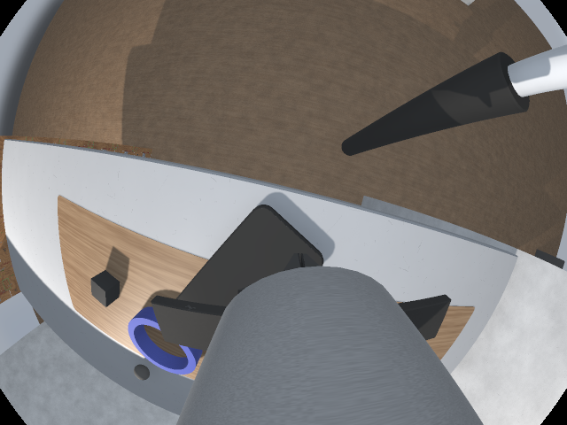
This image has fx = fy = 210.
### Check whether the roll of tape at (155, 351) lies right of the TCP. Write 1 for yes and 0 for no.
0

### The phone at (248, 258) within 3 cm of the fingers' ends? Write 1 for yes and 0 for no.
0

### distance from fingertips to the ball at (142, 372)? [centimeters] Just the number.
31.9

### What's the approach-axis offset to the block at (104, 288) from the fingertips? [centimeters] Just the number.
0.8

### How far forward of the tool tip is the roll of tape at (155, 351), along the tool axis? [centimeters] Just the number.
2.2

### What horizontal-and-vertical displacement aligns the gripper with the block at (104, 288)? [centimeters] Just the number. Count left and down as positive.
21.6, 5.6

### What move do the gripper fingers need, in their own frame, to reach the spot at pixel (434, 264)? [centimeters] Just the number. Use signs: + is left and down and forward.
-14.6, 2.5, 2.8

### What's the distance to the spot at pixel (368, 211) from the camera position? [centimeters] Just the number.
16.6

